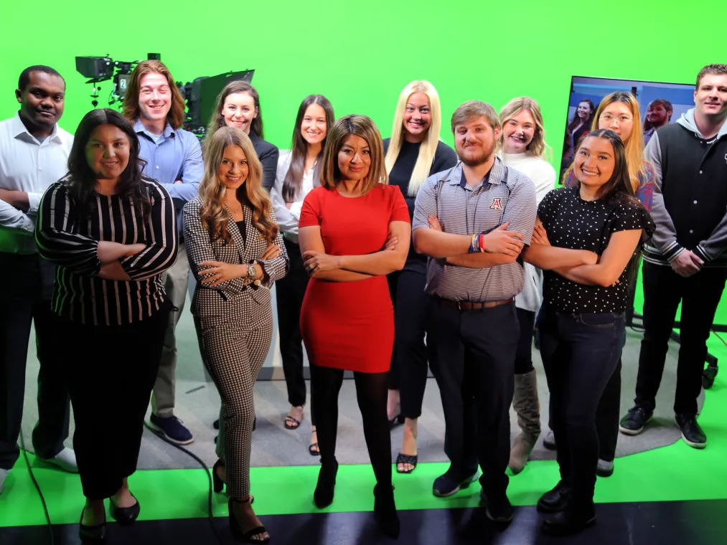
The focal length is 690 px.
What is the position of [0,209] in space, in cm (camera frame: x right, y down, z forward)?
(-136, -23, 259)

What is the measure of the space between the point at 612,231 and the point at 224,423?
64.7 inches

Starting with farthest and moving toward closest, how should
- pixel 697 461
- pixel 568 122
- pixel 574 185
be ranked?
pixel 568 122
pixel 697 461
pixel 574 185

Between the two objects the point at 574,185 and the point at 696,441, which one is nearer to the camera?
the point at 574,185

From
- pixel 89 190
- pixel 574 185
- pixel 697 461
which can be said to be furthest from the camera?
pixel 697 461

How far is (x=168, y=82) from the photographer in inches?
120

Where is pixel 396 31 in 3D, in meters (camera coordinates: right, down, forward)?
(0.25, -1.83, 5.24)

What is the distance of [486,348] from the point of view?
2688mm

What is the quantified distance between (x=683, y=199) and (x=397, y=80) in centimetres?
253

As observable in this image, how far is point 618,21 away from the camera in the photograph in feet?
17.4

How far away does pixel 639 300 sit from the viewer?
597 cm

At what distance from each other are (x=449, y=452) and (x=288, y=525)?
75 centimetres

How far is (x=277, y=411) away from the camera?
3.84m

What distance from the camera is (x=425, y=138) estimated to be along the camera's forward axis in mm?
3217

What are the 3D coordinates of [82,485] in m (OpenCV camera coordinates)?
(-1.08, 0.82, 2.66)

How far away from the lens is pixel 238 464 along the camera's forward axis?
8.71 feet

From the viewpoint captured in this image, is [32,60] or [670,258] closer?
[670,258]

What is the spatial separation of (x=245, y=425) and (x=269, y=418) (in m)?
1.12

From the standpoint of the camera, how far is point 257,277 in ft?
8.44

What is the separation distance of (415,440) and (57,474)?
65.2 inches

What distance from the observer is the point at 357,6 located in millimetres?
5168

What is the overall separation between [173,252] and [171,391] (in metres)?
1.24

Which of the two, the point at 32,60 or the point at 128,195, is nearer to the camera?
the point at 128,195
